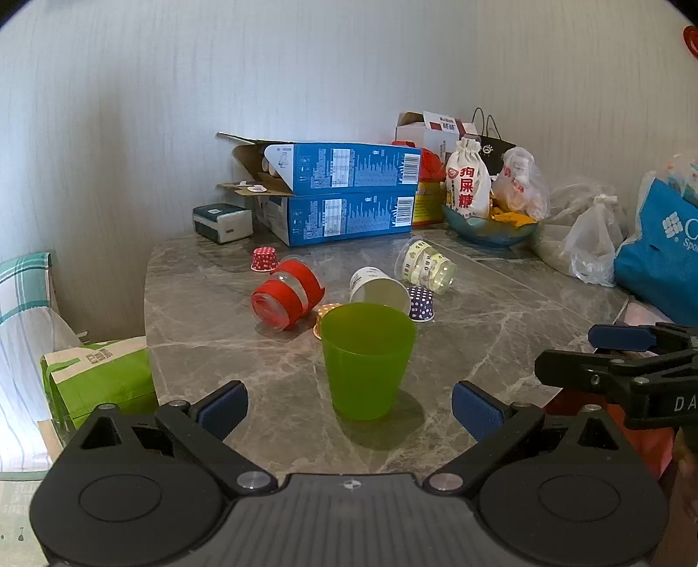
In this photo, does the surface at 172,130 lie less than 10 inches from the point the shot was taken from?
A) No
B) Yes
A)
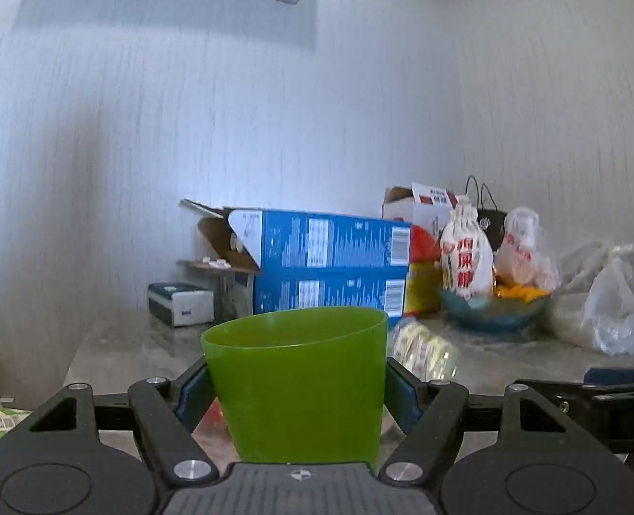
In this photo, does the surface at 386,178 lie less than 80 inches from the point the shot was taken from?
A) Yes
B) No
A)
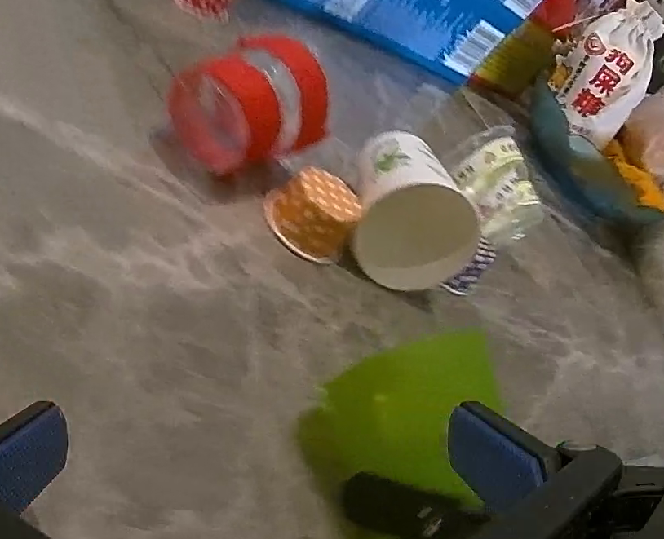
In this photo, does the surface at 226,416 lie less than 5 inches from the point the shot was taken from?
A) No
B) Yes
A)
